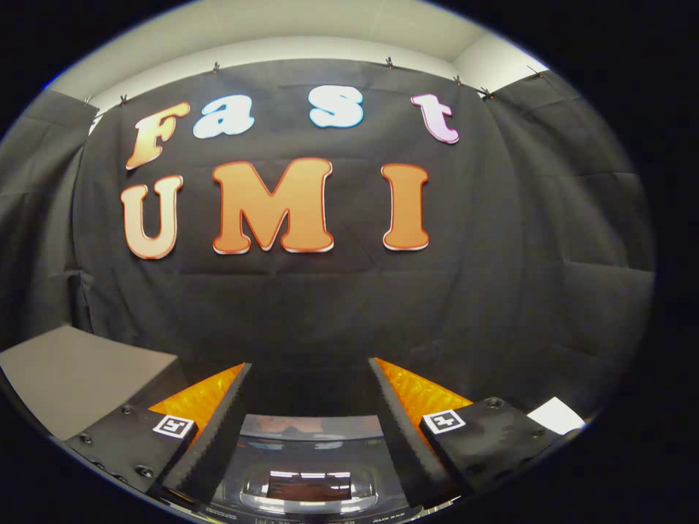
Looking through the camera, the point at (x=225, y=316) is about 681 millimeters away.
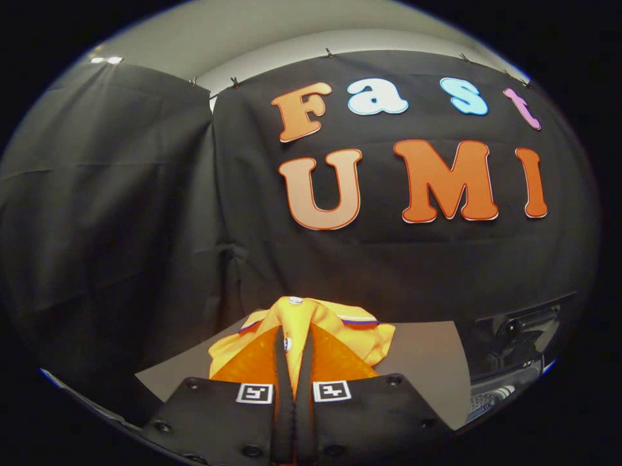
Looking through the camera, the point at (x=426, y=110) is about 558 millimeters away.
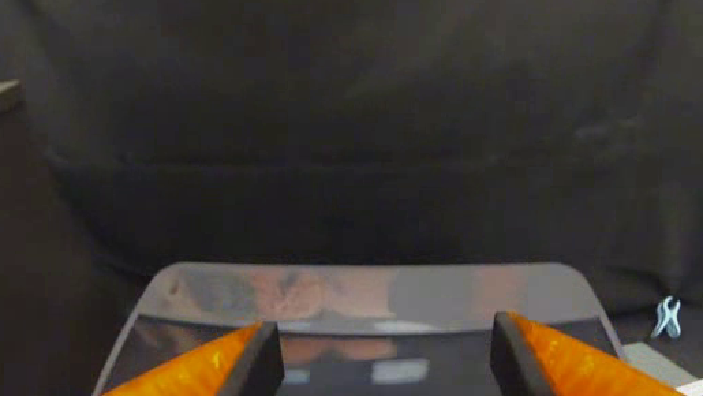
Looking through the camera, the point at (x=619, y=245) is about 870 millimeters away.
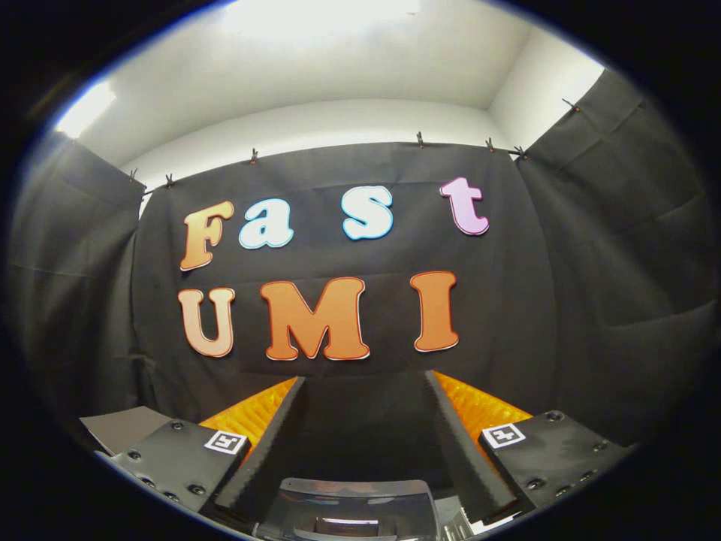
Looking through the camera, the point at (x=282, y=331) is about 798 millimeters away.
